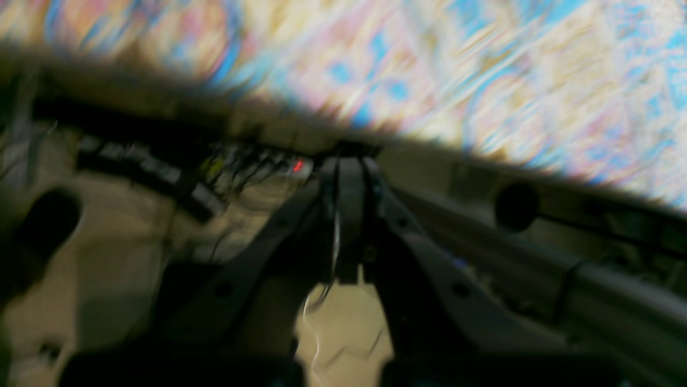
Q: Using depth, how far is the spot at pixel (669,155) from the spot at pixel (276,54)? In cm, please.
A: 39.4 centimeters
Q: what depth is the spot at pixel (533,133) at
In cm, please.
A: 23.2 centimeters
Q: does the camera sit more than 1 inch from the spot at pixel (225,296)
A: yes
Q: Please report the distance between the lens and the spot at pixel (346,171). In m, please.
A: 0.104 meters
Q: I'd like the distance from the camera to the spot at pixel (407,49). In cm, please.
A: 18.5 centimeters
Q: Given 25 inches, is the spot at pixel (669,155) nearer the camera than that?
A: yes
